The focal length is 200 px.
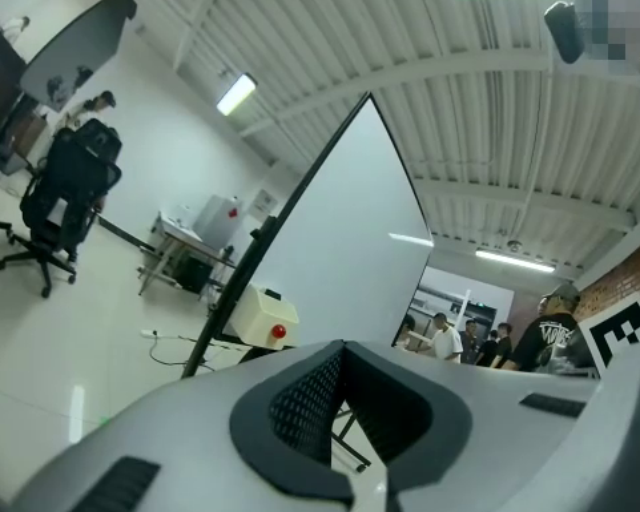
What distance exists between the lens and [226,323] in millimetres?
464

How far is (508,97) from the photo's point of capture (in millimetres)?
904

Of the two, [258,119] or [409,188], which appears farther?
[258,119]

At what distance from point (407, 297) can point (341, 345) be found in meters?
1.34

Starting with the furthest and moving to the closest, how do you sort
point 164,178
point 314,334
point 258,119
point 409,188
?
point 258,119 → point 164,178 → point 409,188 → point 314,334

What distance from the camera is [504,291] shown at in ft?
10.51

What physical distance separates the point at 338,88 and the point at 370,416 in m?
2.53

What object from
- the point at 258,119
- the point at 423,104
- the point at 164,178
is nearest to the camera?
the point at 423,104

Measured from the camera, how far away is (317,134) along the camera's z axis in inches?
110.87

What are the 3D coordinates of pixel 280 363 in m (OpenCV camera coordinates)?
(-0.018, 0.047, 0.084)

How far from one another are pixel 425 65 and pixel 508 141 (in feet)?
3.63

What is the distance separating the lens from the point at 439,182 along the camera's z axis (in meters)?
2.47

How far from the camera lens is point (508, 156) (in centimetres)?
138.6

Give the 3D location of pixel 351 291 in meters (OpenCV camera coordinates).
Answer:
(0.128, 0.148, 0.806)

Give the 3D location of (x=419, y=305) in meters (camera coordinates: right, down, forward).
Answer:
(2.090, 1.083, 3.897)

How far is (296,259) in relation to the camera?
0.57 metres

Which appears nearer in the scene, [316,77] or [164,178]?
[316,77]

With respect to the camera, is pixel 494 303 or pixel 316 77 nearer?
pixel 316 77

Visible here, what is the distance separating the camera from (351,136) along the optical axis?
58.2cm

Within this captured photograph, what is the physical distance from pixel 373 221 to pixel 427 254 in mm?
832

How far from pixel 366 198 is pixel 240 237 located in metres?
3.65

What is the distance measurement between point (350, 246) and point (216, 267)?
287.6cm

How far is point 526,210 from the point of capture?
1683 mm
